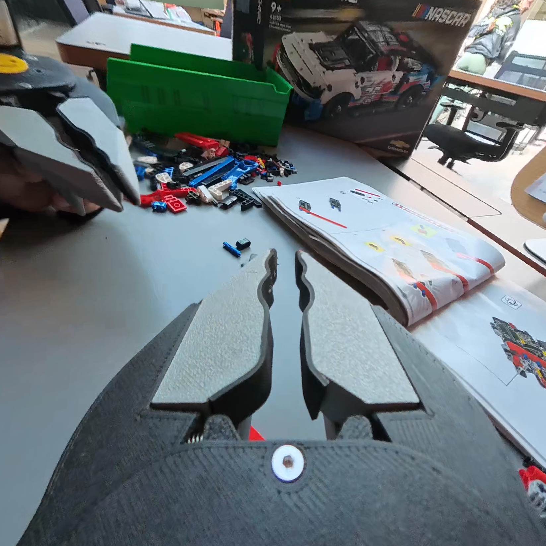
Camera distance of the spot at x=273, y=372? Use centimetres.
Around 19.1 centimetres.
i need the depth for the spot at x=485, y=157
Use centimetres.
Around 197.3 centimetres.
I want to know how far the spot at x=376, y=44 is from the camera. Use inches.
Around 20.7 inches.
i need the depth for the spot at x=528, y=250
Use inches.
Around 14.7 inches.
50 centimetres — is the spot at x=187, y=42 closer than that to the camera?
No.
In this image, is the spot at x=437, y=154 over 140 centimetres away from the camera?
Yes.
